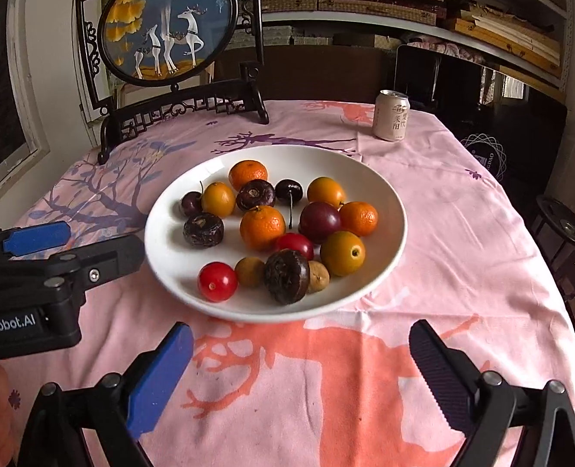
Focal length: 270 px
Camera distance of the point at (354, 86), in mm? Somewhere near 1026 millimeters.
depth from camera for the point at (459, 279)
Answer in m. About 0.210 meters from the camera.
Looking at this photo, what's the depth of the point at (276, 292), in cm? Looks like 18.7 centimeters.
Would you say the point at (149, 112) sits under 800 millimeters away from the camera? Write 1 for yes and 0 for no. 1
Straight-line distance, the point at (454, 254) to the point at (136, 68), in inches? It comes to 25.9 inches.
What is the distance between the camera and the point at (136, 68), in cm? Estimated at 42.7 centimeters.
